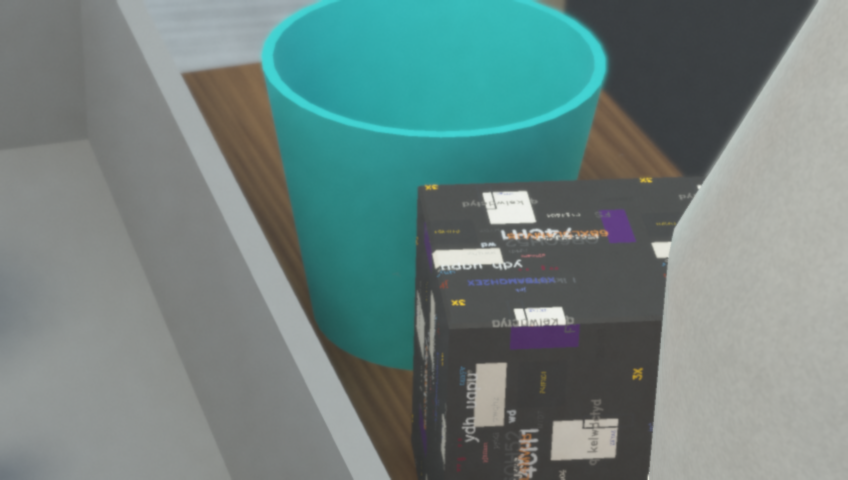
i need the depth for the cup at pixel (x=387, y=167)
574 millimeters.

What's the depth of the spot at (x=100, y=62) in this frame?
673 millimeters.

distance camera the spot at (x=483, y=154)
572 millimeters.

Quick sanity check: the spot at (x=93, y=235) more than 1200 millimeters out from the camera? Reply YES or NO.
NO.

Find the depth of the spot at (x=112, y=447).
579 millimeters.

